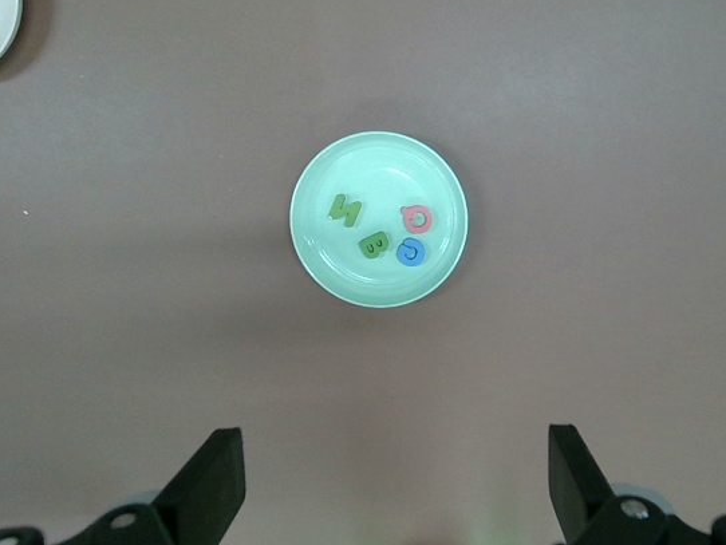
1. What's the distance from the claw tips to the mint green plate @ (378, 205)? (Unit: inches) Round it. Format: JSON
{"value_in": 18}
